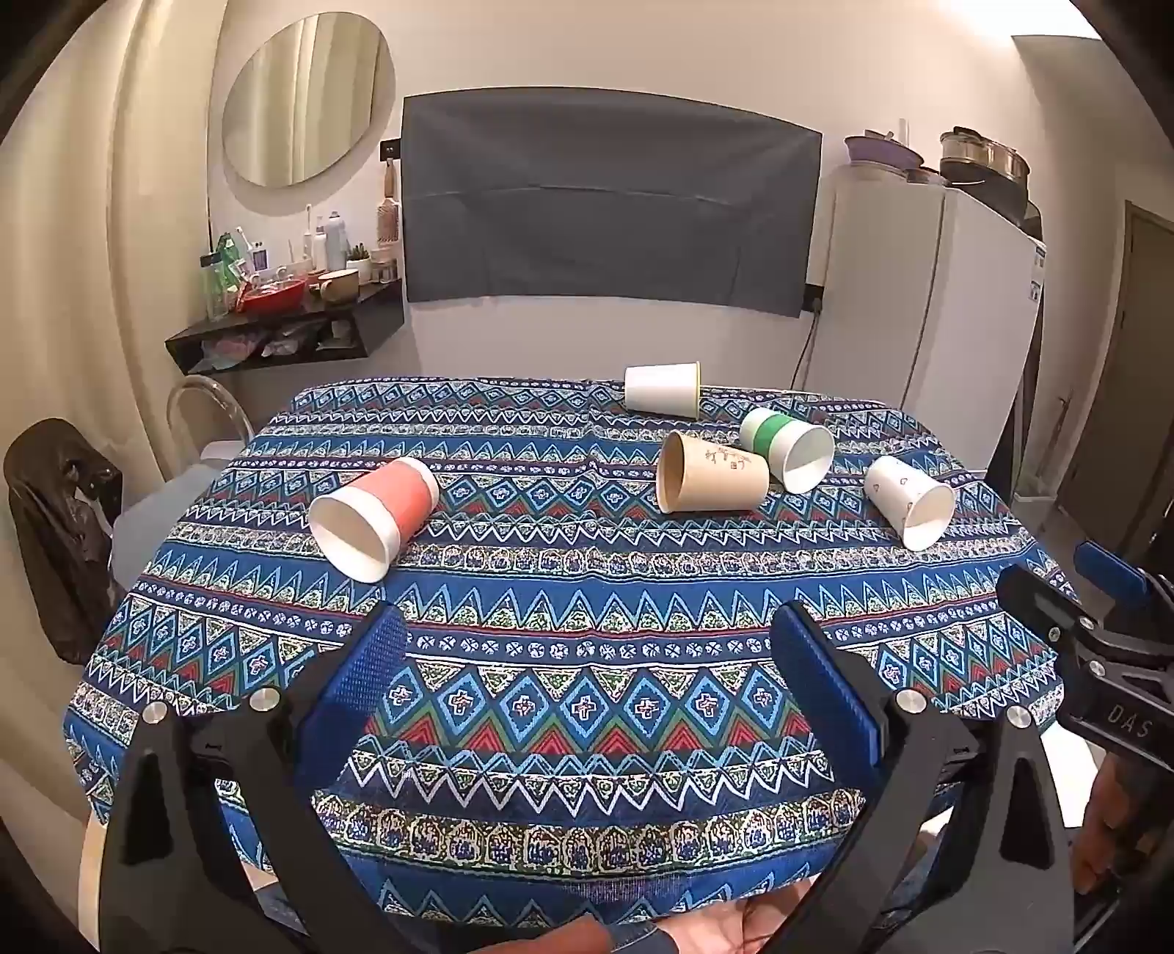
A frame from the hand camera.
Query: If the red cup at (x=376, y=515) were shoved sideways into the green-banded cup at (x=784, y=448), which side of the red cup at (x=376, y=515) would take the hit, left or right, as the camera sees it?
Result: right
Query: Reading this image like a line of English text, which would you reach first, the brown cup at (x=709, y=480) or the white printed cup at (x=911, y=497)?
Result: the brown cup
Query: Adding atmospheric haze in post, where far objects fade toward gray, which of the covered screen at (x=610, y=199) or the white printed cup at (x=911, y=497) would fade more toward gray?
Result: the covered screen
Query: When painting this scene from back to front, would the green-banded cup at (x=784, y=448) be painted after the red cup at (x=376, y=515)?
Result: no
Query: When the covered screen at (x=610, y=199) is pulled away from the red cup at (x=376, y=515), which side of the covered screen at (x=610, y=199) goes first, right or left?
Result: right
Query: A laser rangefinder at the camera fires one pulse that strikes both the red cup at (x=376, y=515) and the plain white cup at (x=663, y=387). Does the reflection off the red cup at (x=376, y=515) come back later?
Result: no
